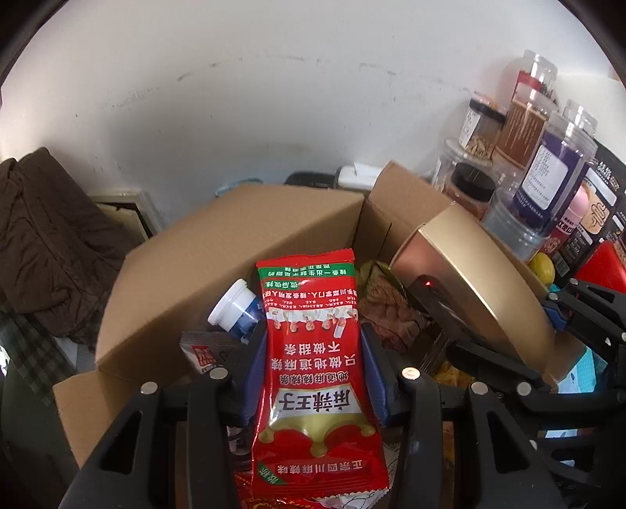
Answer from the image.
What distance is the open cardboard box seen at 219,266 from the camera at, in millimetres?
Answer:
142 millimeters.
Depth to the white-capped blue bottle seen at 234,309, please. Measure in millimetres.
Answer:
121 millimeters.
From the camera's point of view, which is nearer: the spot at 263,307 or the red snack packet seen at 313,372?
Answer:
The red snack packet seen at 313,372.
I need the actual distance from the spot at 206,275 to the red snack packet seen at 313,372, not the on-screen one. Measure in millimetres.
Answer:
86 millimeters.
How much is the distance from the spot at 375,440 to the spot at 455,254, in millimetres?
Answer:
87 millimeters.
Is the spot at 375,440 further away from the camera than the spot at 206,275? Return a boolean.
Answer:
False
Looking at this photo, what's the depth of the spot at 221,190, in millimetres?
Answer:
465 millimeters.
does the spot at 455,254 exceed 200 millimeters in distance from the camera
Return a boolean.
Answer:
False
